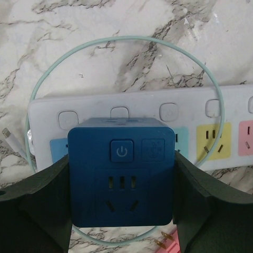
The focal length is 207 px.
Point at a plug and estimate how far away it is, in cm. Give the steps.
Location: (121, 171)
Endpoints: (69, 173), (173, 170)
Apparent size = sqrt((173 - 69)**2 + (173 - 170)**2) = 104 px
True size ~ 5.8 cm
Distance from the camera = focal length * true size / apparent size = 207 * 5.8 / 104 = 11.5 cm
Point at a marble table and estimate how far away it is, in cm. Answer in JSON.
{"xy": [17, 52], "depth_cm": 18.0}
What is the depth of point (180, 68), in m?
0.203
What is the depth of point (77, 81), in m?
0.192
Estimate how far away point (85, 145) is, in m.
0.111
